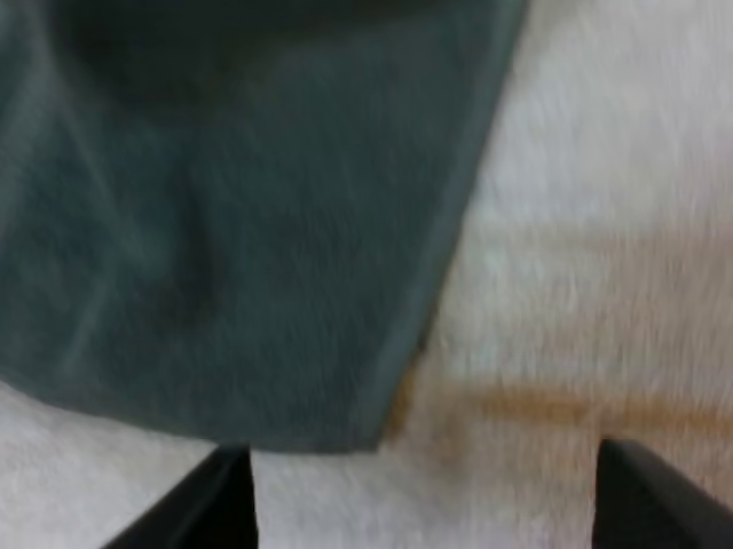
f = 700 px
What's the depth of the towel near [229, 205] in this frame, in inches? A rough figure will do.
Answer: 13 inches
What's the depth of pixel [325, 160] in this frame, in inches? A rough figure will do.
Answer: 13 inches
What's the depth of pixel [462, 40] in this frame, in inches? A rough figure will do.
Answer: 12 inches
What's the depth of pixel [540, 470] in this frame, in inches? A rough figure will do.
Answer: 11 inches
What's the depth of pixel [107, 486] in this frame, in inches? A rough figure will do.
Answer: 13 inches
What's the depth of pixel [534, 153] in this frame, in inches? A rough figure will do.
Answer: 12 inches
